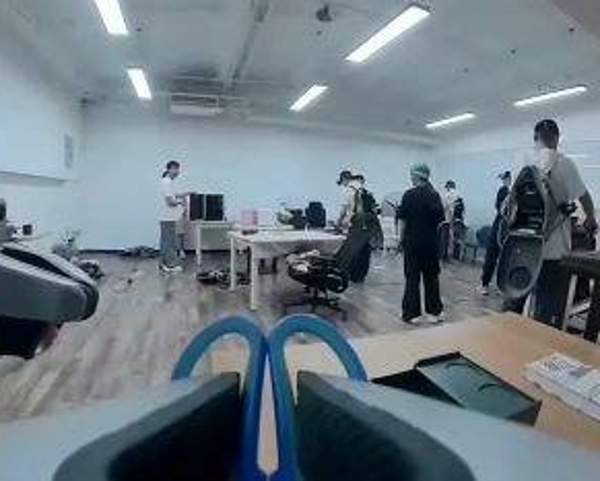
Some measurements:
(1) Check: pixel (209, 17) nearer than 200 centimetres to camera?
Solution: Nope
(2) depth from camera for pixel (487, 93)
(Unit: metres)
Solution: 5.67 metres
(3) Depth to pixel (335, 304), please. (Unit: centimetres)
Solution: 329 centimetres
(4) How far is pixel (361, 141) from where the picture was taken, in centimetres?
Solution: 636 centimetres
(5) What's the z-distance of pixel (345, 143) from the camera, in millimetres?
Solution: 6274 millimetres
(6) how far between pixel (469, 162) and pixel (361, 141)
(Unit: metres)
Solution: 2.36 metres
